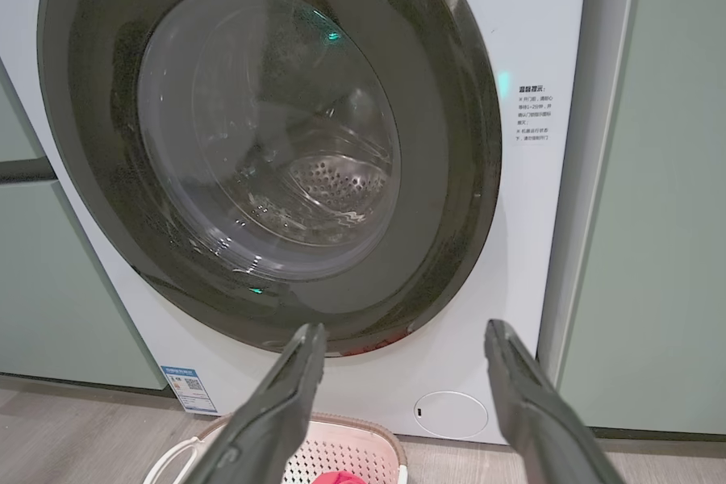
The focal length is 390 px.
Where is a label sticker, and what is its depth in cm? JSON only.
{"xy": [532, 98], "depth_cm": 35.0}
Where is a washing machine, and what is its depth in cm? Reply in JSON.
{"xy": [299, 129], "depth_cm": 42.6}
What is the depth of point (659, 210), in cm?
39.1
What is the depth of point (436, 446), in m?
0.661
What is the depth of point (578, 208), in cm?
41.1
